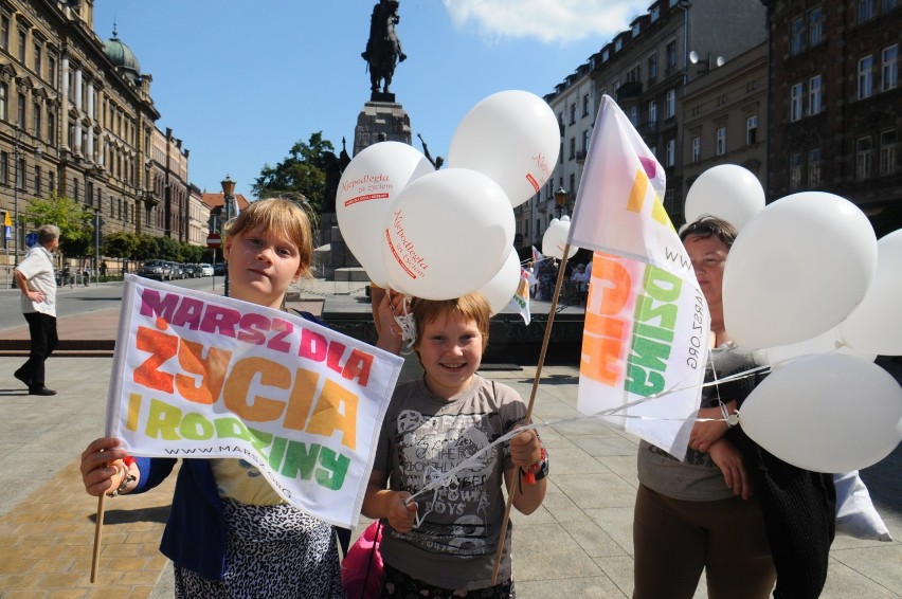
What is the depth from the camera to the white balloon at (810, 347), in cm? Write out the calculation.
Opposite edges: (760, 358), (875, 354)
Real span across the view ≈ 38.5 cm
Span in pixels = √((875 − 760)² + (358 − 354)²) = 115 px
Focal length ≈ 650 px
Distance = focal length × real span ÷ span in pixels = 650 × 38.5 ÷ 115 = 217.6 cm
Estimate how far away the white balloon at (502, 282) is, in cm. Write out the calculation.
Opposite edges: (513, 248), (491, 316)
Real span across the view ≈ 29.7 cm
Span in pixels = √((513 − 491)² + (316 − 248)²) = 71 px
Distance = focal length × real span ÷ span in pixels = 650 × 29.7 ÷ 71 = 271.9 cm
